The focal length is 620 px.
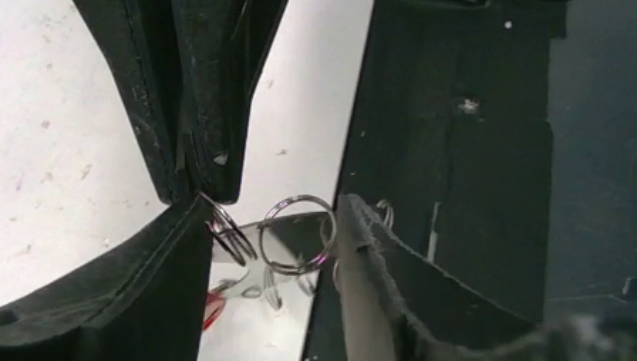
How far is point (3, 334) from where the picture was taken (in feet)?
0.20

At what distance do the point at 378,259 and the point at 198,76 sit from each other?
58mm

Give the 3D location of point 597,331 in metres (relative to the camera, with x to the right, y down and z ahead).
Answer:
(0.015, 0.008, 0.034)

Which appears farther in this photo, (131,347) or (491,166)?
(491,166)

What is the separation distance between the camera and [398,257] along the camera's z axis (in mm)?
102

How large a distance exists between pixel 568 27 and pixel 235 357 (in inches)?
12.55

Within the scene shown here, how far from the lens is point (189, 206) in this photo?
128 millimetres

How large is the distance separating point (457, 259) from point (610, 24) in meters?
0.21

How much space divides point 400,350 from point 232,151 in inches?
3.40

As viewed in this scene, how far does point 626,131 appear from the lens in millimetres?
415

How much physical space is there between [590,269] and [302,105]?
205 mm

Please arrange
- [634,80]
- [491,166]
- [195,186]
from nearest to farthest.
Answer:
[195,186] → [491,166] → [634,80]

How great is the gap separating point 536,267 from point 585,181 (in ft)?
0.23

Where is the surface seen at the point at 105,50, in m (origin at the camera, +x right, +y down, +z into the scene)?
(-0.045, -0.027, 0.126)

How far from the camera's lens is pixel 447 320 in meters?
0.08

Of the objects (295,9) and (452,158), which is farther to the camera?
(295,9)

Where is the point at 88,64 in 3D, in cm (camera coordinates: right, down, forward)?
(-15.7, -7.9, 40.7)

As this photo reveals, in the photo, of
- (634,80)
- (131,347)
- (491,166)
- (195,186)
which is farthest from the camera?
(634,80)

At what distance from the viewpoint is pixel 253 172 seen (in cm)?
39.0

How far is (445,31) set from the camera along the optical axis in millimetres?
429

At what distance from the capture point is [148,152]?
0.459 ft

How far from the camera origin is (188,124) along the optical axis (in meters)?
0.14
